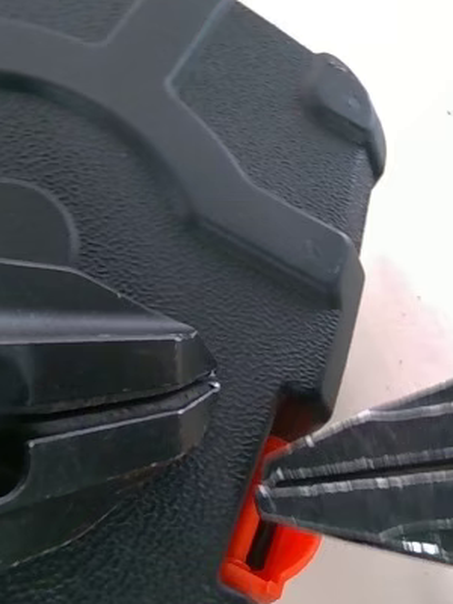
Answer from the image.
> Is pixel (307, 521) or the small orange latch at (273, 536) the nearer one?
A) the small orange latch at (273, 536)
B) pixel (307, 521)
B)
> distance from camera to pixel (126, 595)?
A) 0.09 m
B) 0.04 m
A)
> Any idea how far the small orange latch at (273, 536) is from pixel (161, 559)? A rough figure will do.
0.03 m.
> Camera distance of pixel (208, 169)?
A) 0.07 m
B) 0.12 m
B)
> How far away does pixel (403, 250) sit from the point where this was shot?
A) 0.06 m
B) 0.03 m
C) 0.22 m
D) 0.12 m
C)
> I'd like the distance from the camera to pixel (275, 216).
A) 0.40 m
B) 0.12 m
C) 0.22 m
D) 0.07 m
B)
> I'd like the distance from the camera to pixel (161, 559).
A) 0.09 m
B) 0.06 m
A)
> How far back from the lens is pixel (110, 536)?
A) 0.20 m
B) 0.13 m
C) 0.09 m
C)
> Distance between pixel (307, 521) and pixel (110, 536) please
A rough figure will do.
0.03 m.
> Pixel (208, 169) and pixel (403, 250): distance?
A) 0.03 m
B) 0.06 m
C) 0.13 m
C)
